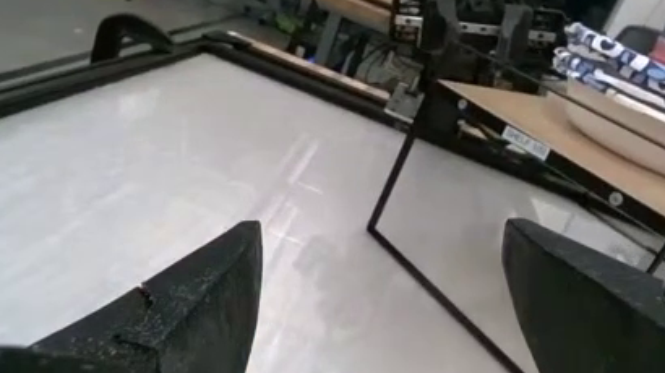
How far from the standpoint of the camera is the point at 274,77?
0.797 metres

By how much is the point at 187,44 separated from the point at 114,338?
0.766 meters

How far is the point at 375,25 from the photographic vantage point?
1947 millimetres

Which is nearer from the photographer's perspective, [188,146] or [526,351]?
[526,351]

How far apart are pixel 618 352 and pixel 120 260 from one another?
0.329 m

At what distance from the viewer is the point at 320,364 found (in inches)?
13.12

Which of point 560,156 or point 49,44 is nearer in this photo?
point 560,156

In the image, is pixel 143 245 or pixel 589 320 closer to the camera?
pixel 589 320

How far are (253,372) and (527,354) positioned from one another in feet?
0.715

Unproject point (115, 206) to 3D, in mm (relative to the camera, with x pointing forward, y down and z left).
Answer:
(398, 15, 164)

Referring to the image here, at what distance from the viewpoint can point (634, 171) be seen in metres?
0.358

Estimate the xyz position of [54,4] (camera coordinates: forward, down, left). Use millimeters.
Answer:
(3203, -1141, 1741)

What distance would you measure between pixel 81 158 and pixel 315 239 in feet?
0.684

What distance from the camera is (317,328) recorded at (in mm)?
360

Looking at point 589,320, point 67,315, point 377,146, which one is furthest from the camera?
point 377,146

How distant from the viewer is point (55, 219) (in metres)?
0.362

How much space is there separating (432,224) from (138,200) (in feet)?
0.946

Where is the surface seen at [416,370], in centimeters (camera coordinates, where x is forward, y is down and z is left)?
(35.7, 12.2, -5.6)

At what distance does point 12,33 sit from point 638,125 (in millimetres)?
2996

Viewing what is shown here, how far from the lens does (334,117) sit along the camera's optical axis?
2.402 feet

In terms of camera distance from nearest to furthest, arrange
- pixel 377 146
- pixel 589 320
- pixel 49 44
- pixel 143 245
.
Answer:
pixel 589 320 → pixel 143 245 → pixel 377 146 → pixel 49 44

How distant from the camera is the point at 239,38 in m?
0.872

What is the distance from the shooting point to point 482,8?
0.567 meters
